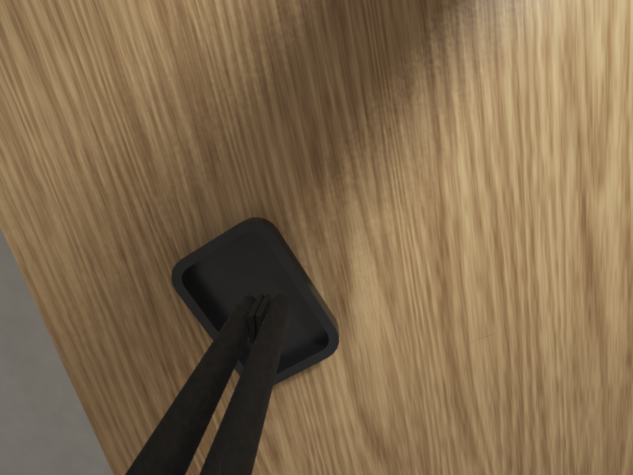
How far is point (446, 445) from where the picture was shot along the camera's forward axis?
250 mm

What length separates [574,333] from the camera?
22.2 cm

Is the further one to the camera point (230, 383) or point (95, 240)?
point (230, 383)

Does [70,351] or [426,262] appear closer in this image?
[426,262]

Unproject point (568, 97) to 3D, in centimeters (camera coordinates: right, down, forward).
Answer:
(15.8, -8.8, 18.8)

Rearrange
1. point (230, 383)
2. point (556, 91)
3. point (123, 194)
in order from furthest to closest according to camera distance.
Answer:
point (230, 383) > point (123, 194) > point (556, 91)

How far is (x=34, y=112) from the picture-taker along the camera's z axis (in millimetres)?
209

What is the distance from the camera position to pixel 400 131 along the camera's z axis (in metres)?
0.198

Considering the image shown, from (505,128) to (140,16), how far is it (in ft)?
0.787

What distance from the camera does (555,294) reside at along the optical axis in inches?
8.51

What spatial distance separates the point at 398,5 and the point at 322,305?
0.196 metres

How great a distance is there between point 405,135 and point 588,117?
11.5 cm

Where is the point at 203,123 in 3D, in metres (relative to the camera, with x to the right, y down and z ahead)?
(-0.074, -0.075, 0.204)

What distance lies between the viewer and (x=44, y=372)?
1031 mm

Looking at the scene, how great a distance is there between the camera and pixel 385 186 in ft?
0.677

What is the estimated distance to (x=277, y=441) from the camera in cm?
25.8

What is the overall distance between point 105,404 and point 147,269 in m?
0.133
